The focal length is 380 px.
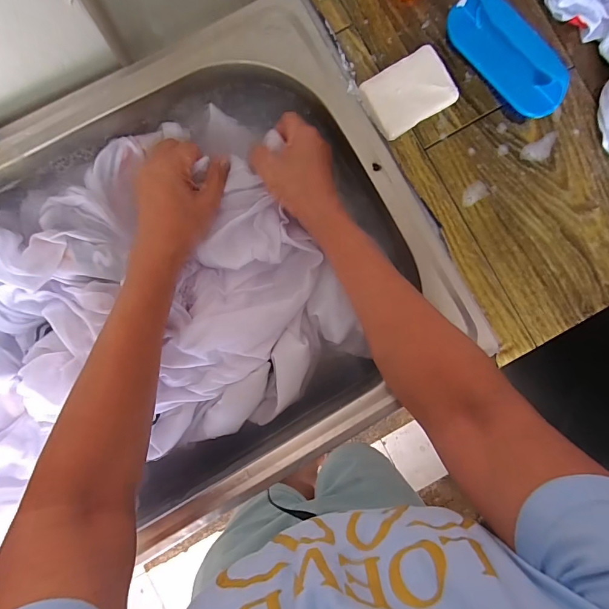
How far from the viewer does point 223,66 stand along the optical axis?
376mm

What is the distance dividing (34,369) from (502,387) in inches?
15.87

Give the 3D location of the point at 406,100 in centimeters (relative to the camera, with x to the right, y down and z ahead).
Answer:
(9.3, -18.7, 34.4)

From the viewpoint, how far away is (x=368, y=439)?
3.848ft

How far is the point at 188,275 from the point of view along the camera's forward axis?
0.381m

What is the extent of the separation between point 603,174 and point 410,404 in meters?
0.297

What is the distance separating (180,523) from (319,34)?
0.478 metres

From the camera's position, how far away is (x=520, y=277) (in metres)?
0.364

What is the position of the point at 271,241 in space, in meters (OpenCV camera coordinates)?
(-0.033, -0.063, 0.377)

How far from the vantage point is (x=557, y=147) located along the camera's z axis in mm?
368

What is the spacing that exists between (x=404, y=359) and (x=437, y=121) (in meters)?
0.231

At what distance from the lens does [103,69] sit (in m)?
0.369

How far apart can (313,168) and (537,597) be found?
12.71 inches

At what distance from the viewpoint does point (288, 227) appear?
388 mm

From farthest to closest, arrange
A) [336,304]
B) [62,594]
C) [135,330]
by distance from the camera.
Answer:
[336,304], [135,330], [62,594]

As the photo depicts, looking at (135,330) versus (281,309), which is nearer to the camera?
(135,330)

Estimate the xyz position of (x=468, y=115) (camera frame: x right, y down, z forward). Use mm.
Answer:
(159, -183, 365)

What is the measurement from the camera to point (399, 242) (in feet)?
1.209

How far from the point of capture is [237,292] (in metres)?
0.380

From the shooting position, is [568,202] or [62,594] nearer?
[62,594]

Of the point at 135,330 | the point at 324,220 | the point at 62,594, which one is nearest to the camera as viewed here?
the point at 62,594

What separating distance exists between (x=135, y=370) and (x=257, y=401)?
0.125 m
